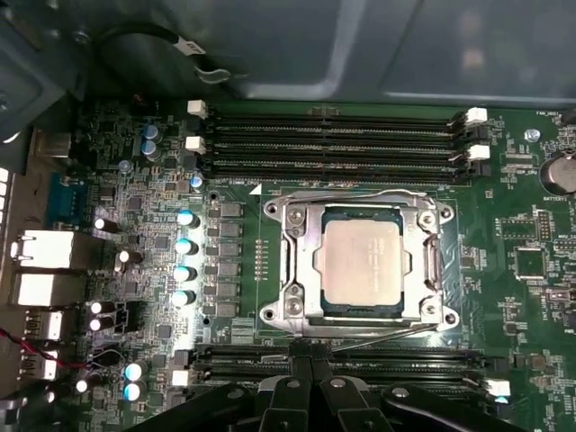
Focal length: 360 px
- Distance of point (478, 154) from the lens? Report lengths in centimeters.
- around 18.0 centimetres
- From this vantage point, how far off is the green motherboard seen at (271, 189)? Report lengths in centimeters.
- around 19.5 centimetres
- is point (398, 410) more distant from the lens than the cpu cover seen at (304, 269)
- no
- Looking at this photo, what's the depth of point (266, 55)? Report lengths in centimeters.
- around 17.2 centimetres
- How far from the camera would you say point (51, 153) is? Report lengths in centimeters.
- around 17.1 centimetres
